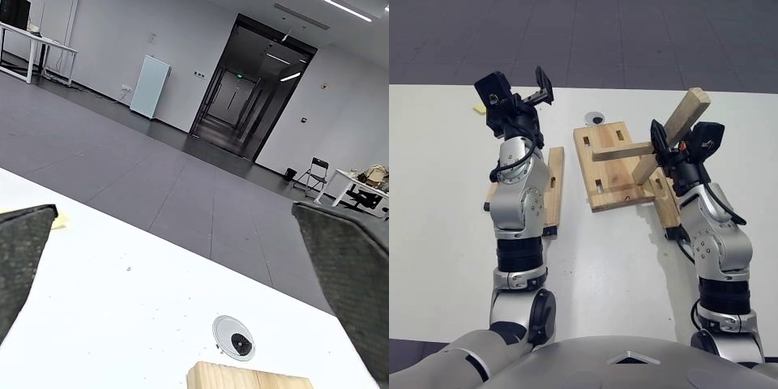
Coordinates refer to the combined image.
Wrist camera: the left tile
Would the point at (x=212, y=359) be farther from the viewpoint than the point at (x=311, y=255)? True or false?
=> True
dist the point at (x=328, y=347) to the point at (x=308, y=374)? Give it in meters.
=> ~0.084 m
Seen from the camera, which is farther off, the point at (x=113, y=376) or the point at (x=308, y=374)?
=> The point at (x=308, y=374)
